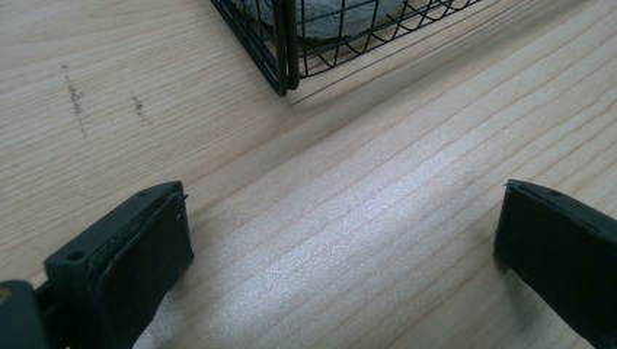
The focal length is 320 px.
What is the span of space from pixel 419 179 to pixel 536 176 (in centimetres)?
4.1

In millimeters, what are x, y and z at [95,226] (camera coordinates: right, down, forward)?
(-43, 10, 63)

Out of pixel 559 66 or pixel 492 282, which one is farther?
pixel 559 66

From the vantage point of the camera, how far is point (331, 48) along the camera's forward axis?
125mm

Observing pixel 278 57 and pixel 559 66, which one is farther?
pixel 559 66

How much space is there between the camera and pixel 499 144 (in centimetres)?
11.5

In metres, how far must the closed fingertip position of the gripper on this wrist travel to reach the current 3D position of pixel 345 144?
0.019

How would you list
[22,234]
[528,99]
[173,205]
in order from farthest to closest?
[528,99], [22,234], [173,205]

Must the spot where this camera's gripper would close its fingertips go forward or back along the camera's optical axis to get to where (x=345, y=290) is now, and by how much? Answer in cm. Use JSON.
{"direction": "back", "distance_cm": 2.0}

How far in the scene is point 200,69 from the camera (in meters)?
0.134

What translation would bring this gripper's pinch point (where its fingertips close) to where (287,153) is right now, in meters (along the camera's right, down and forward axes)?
(-0.017, -0.015, 0.001)

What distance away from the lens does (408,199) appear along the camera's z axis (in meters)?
0.106

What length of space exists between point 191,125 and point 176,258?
5.9 cm

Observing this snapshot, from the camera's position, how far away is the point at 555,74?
0.426 feet

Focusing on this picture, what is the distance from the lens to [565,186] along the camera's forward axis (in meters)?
0.107

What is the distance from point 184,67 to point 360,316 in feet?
0.389

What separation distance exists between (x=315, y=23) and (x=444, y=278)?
3.97 inches

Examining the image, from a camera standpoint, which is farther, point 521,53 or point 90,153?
point 521,53

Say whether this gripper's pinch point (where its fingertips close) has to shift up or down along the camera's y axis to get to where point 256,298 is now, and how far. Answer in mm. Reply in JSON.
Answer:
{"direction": "down", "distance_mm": 29}

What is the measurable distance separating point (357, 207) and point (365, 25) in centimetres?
7.9

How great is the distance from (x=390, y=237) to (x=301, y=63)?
80 mm

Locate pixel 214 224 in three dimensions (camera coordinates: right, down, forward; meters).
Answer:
(-0.031, 0.016, 0.103)

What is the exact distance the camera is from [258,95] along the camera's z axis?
5.01 inches

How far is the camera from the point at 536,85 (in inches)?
5.02

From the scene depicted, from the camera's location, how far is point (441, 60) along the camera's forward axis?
135mm

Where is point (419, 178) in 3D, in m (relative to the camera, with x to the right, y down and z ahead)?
(0.039, 0.001, 0.110)

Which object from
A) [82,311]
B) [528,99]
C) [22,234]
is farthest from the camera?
[528,99]
